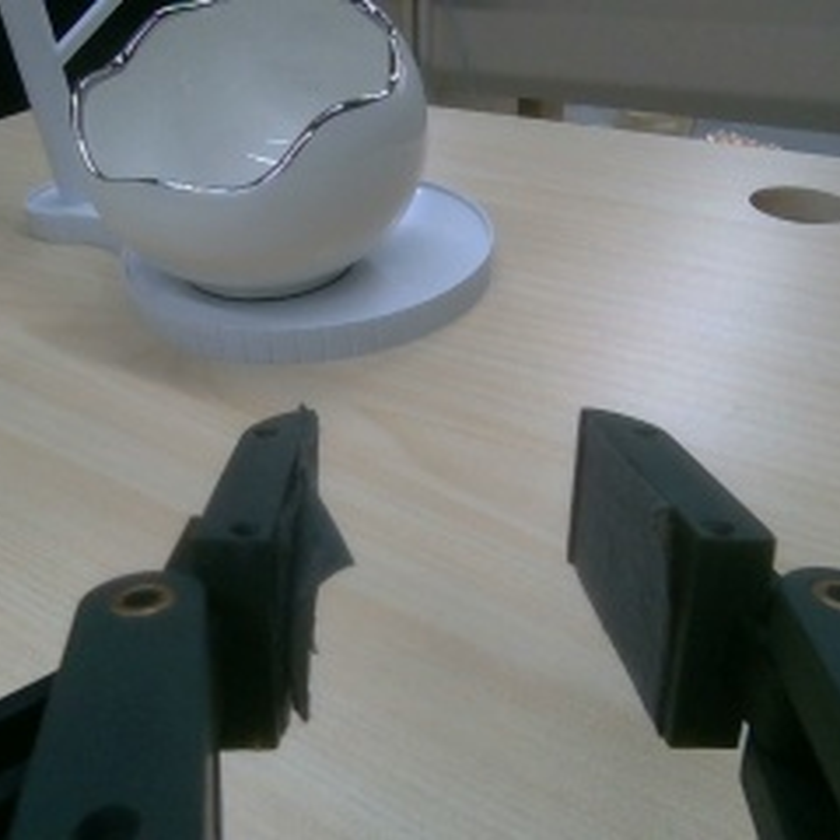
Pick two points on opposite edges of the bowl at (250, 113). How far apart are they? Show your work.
Physical span ≈ 12.6 cm
Opposite edges: (82, 148), (421, 148)
Apparent span = 421 - 82 = 339 px
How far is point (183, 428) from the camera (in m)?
0.265
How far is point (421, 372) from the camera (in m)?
0.285
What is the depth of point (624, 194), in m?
0.411
